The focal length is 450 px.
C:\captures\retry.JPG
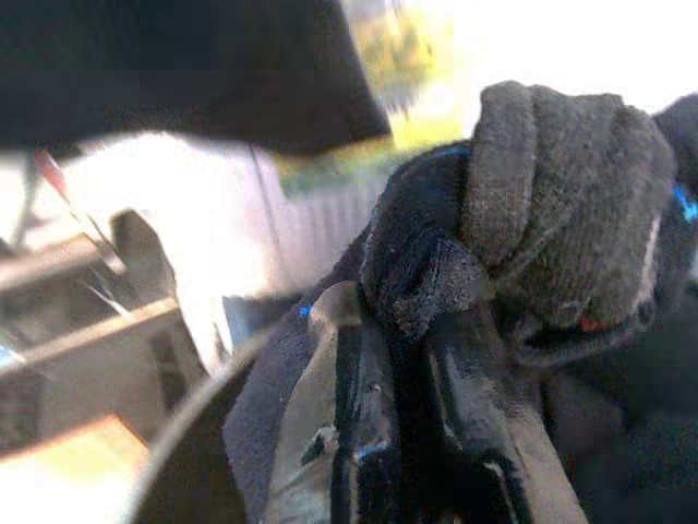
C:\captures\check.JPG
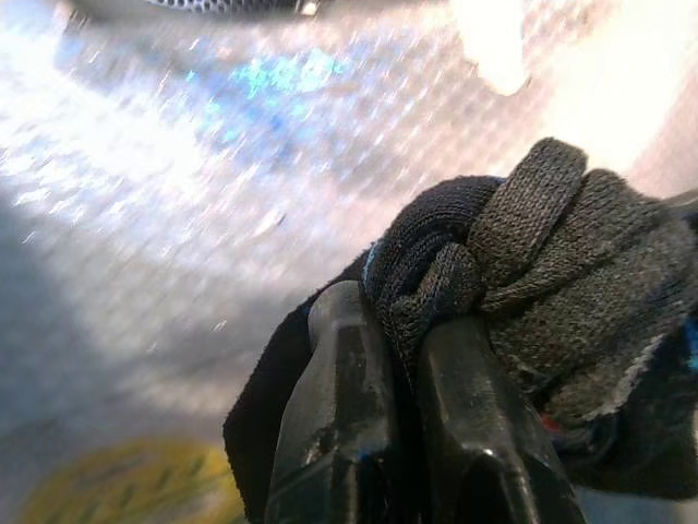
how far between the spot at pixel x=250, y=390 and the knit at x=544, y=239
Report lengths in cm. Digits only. 8.0
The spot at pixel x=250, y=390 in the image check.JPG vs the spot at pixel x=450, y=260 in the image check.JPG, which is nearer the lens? spot at pixel x=450, y=260 in the image check.JPG
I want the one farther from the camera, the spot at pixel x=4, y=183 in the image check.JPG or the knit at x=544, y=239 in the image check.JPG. spot at pixel x=4, y=183 in the image check.JPG
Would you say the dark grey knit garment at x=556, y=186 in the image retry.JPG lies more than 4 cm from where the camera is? yes
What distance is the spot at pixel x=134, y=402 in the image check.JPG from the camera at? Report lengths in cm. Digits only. 17.1
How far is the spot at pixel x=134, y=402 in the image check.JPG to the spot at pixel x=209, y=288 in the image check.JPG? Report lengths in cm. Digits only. 5.5
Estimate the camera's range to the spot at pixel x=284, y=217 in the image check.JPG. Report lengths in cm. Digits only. 17.1
